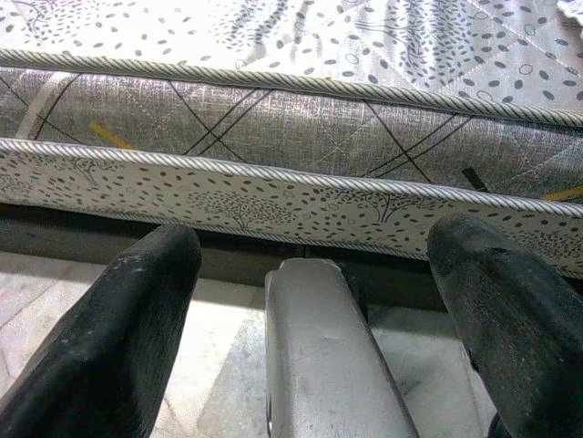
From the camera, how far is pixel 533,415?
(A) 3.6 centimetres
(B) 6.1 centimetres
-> B
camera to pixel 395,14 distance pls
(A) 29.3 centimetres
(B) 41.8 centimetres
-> A
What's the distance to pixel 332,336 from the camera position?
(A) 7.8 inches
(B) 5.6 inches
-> A
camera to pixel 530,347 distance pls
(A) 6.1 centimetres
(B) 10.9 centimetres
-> A
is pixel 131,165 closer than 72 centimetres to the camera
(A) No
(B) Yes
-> B
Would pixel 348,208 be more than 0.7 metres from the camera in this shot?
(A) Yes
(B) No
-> B
